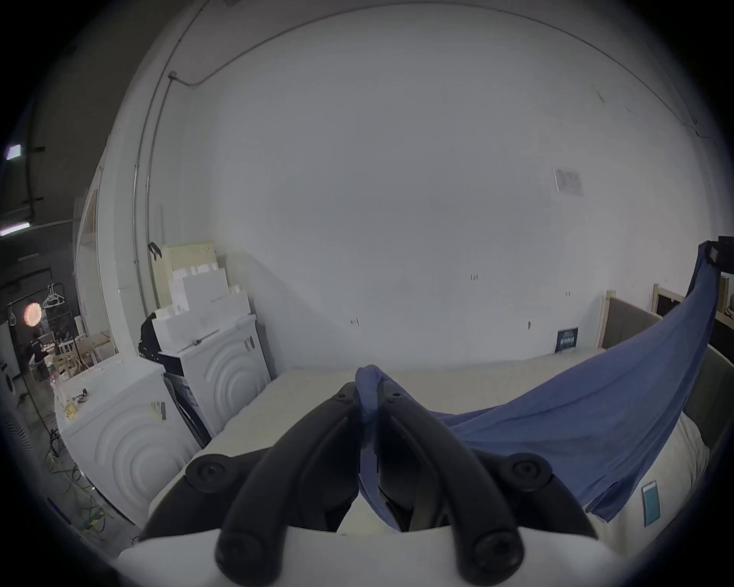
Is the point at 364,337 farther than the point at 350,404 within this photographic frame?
Yes

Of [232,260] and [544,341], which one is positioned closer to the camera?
[544,341]

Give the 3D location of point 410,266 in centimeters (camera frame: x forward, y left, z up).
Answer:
(105.9, -21.6, 13.6)

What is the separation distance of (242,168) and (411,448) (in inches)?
63.45

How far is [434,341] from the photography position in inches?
43.59

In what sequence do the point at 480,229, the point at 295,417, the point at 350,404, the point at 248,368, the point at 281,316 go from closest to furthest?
the point at 350,404
the point at 295,417
the point at 480,229
the point at 248,368
the point at 281,316

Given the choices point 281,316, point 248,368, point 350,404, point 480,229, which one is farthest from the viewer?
point 281,316

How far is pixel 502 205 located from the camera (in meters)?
0.886

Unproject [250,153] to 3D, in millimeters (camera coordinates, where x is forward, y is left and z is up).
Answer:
(1092, 760, 920)

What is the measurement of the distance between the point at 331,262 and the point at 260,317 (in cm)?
62.7

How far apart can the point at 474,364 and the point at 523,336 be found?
0.328 metres

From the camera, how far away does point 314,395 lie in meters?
0.930

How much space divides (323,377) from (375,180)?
105.5 centimetres

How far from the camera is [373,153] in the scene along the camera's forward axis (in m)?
0.967

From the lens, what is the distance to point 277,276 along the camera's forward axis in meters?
1.229

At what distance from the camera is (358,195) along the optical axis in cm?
103.5

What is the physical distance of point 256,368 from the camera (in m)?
1.140

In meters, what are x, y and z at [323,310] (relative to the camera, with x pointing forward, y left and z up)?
(1.212, 0.248, -0.094)

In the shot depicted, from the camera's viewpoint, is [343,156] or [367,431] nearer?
[367,431]

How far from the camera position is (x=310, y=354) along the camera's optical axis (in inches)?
50.83

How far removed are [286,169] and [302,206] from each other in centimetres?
27.2

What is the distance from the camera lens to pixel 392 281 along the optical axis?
109.4 cm

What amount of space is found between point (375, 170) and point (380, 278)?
0.556m
